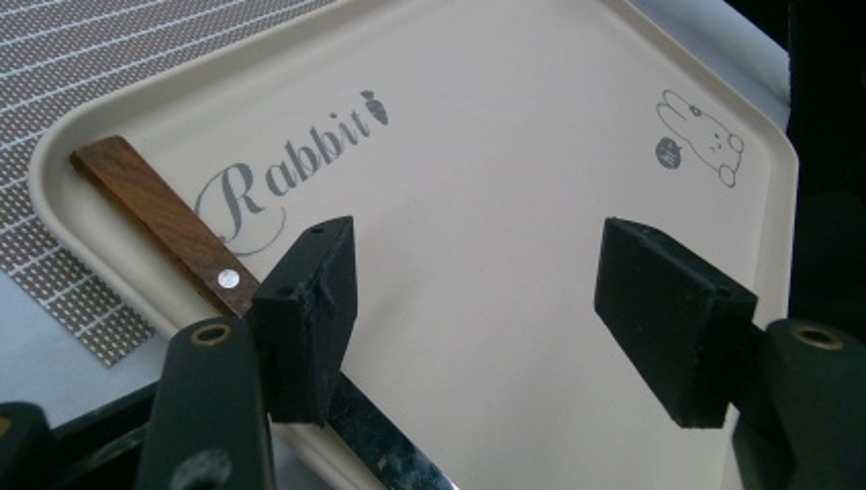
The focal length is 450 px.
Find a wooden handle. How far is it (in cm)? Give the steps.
Pixel: (109, 162)
Endpoints: (154, 237), (184, 207)
Size in pixels = √((184 - 154)² + (237 - 207)²) = 42 px
Real size ≈ 1.3 cm
Distance from the camera = focal length × real size / size in pixels = 450 × 1.3 / 42 = 13.9 cm
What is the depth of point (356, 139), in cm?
18.8
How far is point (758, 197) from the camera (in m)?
0.30
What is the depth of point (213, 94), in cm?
17.0
